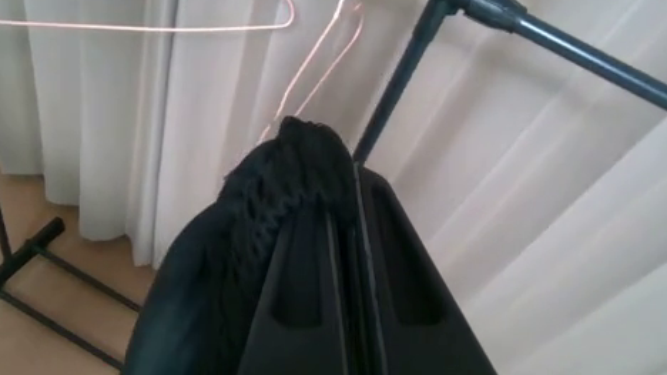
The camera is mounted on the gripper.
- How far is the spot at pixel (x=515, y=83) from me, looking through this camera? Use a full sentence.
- The camera sees the spot at pixel (x=515, y=83) at a depth of 29.1 inches.
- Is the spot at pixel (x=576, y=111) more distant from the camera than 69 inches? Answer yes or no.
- no
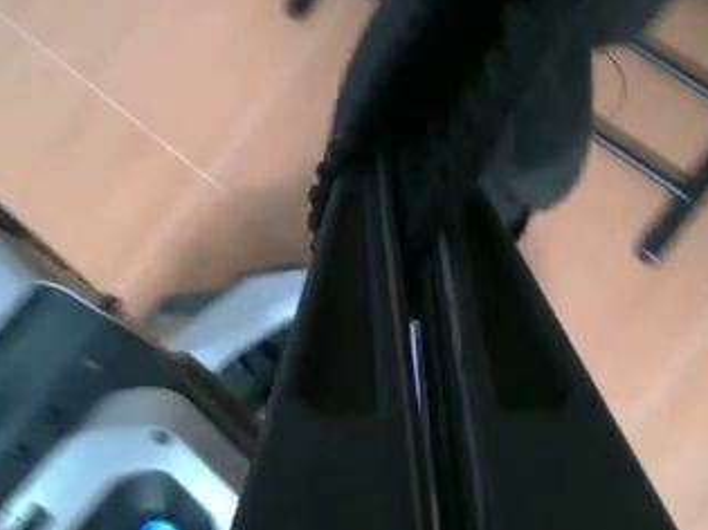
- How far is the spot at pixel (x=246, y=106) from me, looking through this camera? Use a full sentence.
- The camera sees the spot at pixel (x=246, y=106) at a depth of 53.2 inches.
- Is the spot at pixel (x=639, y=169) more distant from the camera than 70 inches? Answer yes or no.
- no
